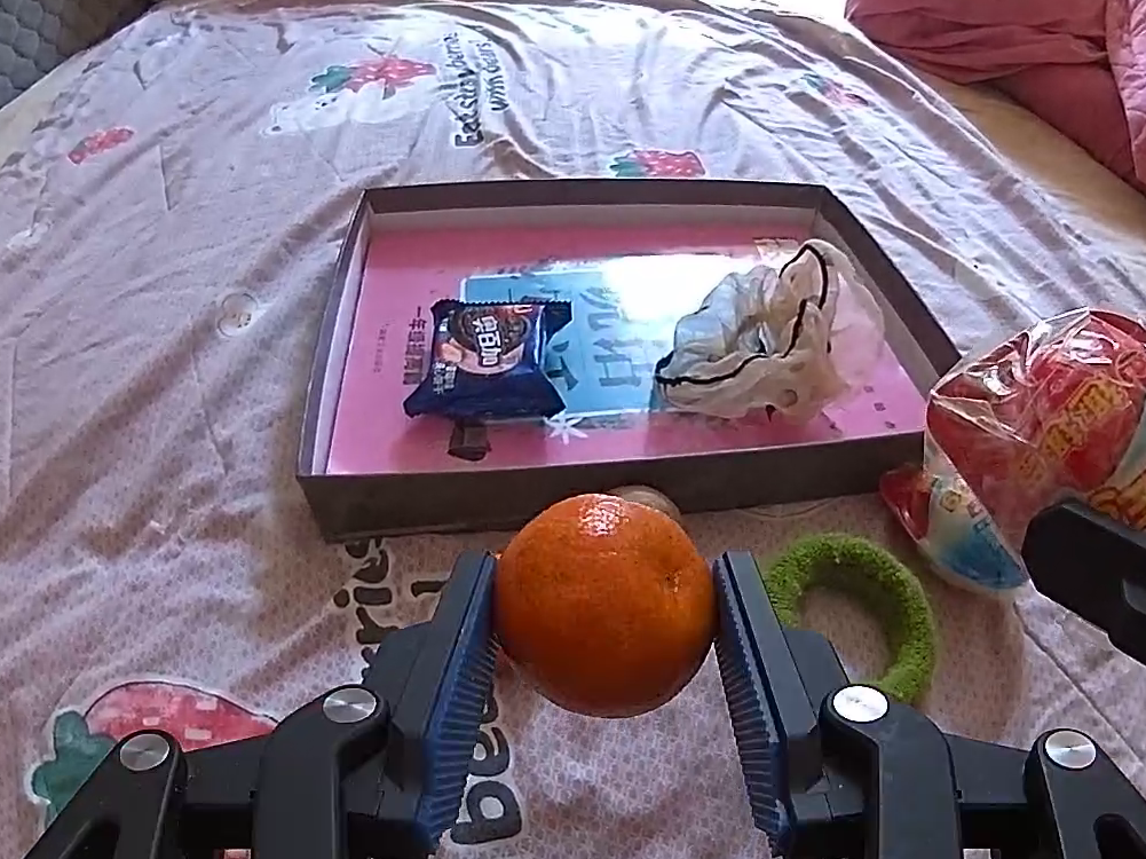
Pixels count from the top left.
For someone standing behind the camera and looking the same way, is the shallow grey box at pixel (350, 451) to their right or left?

left

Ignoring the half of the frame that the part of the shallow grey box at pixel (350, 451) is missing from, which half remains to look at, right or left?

left

